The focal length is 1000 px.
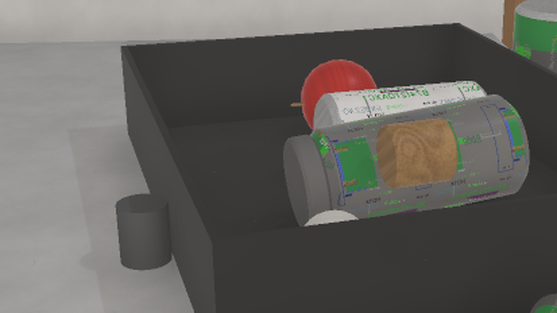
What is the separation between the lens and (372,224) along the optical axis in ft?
1.61

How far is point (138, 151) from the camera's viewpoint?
0.79 metres

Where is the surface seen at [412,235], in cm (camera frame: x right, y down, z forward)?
(6.7, 3.9, 49.7)

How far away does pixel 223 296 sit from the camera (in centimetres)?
48.2

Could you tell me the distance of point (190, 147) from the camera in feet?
2.68

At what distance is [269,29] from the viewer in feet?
3.87

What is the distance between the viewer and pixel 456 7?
1178 millimetres

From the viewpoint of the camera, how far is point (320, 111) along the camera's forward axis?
72.8 centimetres

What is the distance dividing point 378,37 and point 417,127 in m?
0.31

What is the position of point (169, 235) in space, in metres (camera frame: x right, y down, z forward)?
(-0.066, 0.048, 0.622)

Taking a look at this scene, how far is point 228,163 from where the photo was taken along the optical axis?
77.9cm

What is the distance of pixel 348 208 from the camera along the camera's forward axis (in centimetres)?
61.6

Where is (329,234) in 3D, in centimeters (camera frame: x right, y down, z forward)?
(2.5, 3.8, 48.6)
